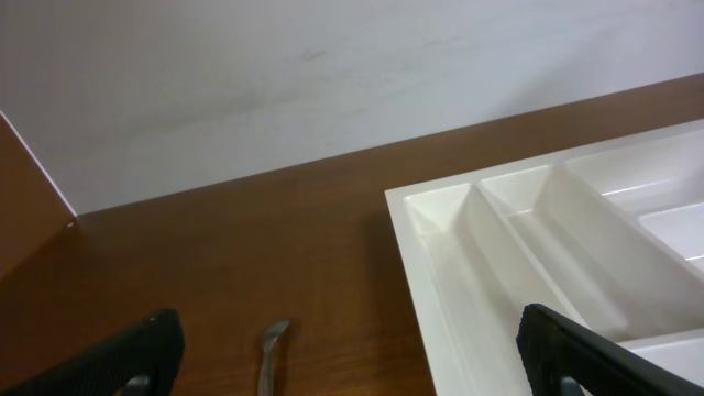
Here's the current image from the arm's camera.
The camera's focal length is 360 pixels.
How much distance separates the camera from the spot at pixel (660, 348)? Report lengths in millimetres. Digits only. 190
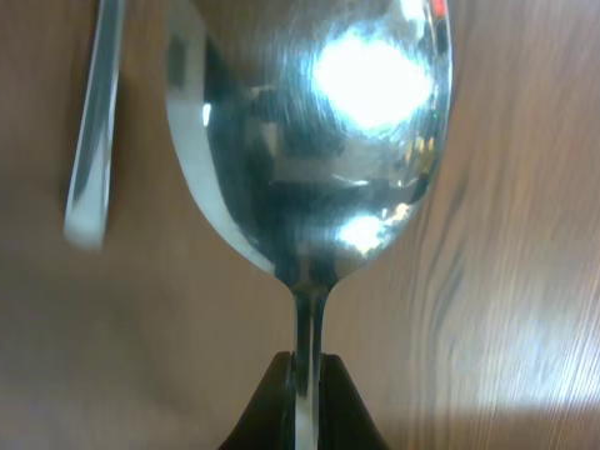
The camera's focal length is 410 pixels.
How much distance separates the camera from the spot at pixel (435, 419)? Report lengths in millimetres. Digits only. 258
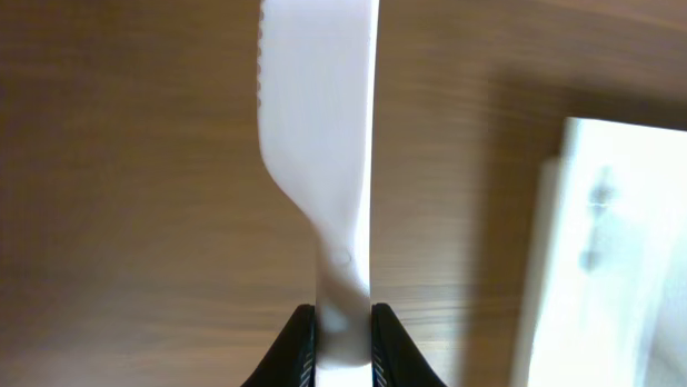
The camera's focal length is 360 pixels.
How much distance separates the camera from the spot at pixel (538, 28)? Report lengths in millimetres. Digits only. 283
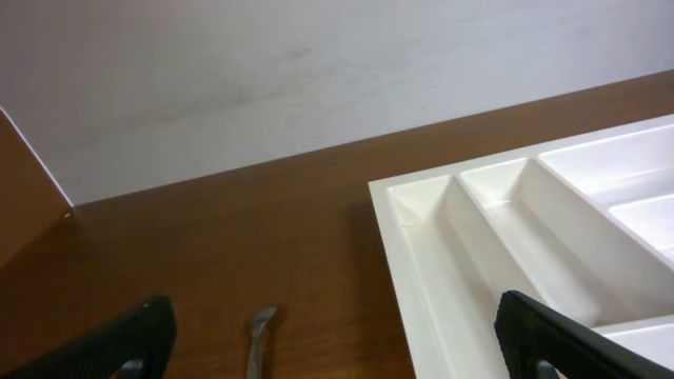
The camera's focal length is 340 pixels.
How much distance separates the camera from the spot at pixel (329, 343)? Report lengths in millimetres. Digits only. 281
